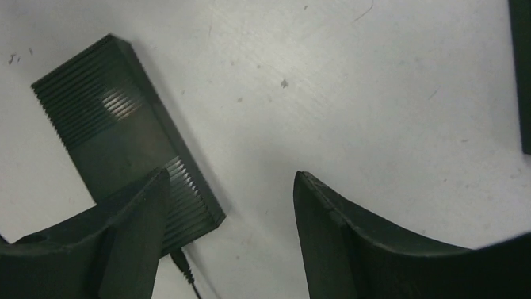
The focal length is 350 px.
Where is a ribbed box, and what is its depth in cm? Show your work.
Location: (110, 124)
Edge pixels: (80, 177), (175, 124)
Apparent size = sqrt((175 - 80)**2 + (177 - 124)**2) = 109 px
True size ~ 6.9 cm
Distance = focal length * true size / apparent size = 350 * 6.9 / 109 = 22.2 cm
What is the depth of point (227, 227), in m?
0.24
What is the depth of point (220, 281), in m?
0.24
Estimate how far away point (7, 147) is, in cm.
25.5
